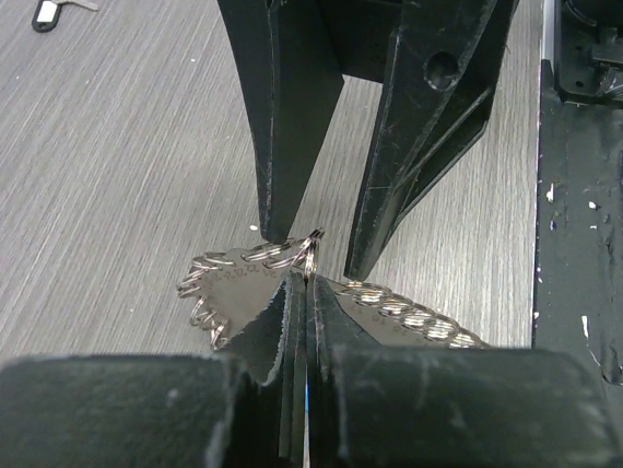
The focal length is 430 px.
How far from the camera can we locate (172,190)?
0.314m

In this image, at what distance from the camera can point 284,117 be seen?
0.467 feet

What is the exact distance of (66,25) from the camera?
39.1cm

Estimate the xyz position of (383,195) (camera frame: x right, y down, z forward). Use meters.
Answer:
(0.022, -0.012, 0.133)

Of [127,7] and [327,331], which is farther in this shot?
[127,7]

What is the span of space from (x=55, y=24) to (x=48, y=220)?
20.4 centimetres

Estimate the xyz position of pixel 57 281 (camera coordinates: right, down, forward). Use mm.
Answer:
(-171, 32, 288)

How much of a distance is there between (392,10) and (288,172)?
63 mm

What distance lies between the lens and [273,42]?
0.124 m

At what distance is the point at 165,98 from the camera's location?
0.351 metres

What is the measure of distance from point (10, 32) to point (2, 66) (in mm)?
42

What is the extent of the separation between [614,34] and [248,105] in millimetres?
357

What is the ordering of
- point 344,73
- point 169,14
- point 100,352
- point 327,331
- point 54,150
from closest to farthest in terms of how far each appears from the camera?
point 327,331
point 344,73
point 100,352
point 54,150
point 169,14

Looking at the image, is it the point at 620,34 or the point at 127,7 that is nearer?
the point at 620,34

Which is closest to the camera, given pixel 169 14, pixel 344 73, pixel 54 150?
pixel 344 73

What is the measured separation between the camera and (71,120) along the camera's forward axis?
1.131ft

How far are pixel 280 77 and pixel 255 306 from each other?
103 millimetres

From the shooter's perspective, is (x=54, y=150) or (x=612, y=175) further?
(x=54, y=150)

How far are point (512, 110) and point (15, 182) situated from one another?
1.266ft

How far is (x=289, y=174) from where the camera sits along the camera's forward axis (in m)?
0.159

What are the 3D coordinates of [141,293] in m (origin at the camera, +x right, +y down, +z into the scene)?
(-0.112, 0.039, 0.282)

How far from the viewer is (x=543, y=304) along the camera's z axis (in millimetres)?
270

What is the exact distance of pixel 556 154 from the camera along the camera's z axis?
1.037ft
